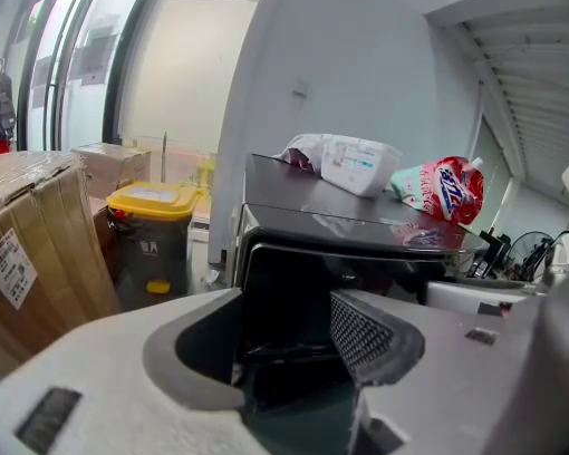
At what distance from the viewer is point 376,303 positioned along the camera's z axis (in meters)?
0.082

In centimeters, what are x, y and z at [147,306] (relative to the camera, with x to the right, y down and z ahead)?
(-70.3, 42.9, 70.5)

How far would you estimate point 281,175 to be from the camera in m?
0.253

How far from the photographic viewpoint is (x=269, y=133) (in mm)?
818

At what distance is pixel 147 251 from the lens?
640mm

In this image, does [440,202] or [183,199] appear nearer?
[440,202]

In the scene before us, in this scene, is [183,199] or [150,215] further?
[183,199]

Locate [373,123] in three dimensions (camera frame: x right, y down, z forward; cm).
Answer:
(57.7, -66.0, 88.1)

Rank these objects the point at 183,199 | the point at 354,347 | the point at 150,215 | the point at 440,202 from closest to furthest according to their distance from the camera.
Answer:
the point at 354,347 < the point at 440,202 < the point at 150,215 < the point at 183,199

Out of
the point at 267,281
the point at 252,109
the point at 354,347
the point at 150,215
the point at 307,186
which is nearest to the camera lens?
the point at 354,347

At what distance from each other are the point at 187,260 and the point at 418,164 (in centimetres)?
176.0

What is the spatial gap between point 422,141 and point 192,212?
5.408ft

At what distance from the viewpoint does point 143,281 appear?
2.383 ft

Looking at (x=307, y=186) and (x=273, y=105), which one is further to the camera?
(x=273, y=105)

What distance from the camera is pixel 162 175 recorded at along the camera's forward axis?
87.9 cm

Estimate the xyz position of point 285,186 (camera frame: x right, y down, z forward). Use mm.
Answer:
(1, -47, 190)

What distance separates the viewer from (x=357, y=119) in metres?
0.858

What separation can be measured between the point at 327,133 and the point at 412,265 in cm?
95.4

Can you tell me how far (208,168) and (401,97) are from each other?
1465 mm

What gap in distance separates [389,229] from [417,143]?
1.420 m

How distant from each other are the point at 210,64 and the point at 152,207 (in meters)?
1.014

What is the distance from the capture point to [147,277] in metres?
0.721

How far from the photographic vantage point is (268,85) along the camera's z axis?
694 mm
